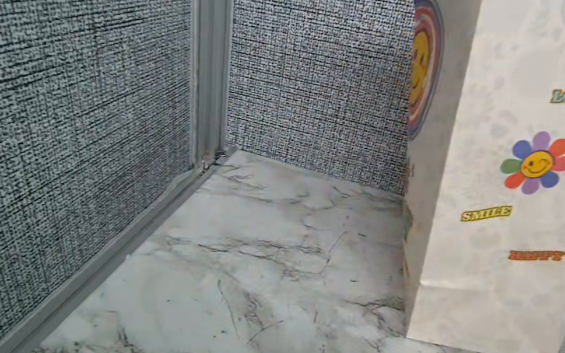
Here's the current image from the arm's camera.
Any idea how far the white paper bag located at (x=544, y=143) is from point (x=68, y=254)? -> 41.3 centimeters
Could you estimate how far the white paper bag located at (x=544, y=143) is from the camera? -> 24.7 centimeters
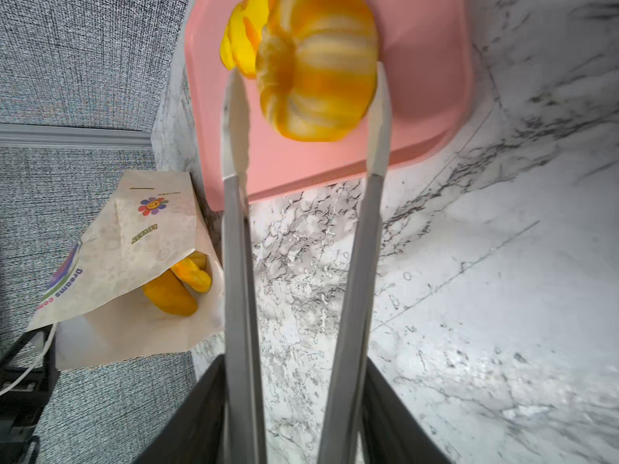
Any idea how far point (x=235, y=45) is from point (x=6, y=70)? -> 61.2 centimeters
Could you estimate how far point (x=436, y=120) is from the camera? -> 15.1 centimeters
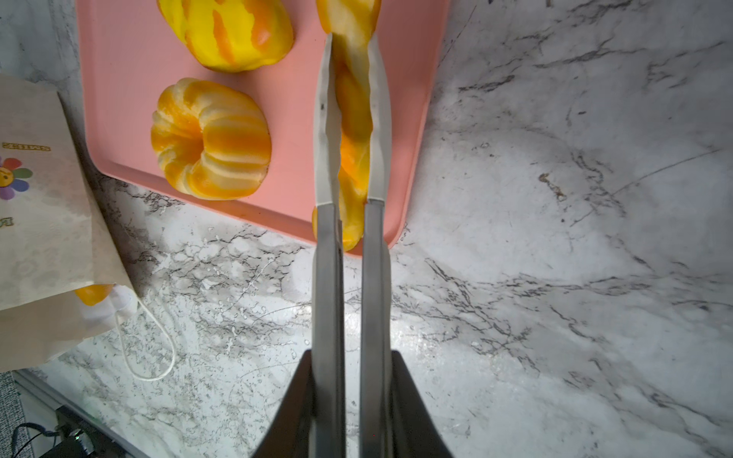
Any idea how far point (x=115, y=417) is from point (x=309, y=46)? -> 59.7 centimeters
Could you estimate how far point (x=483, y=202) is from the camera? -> 16.7 centimeters
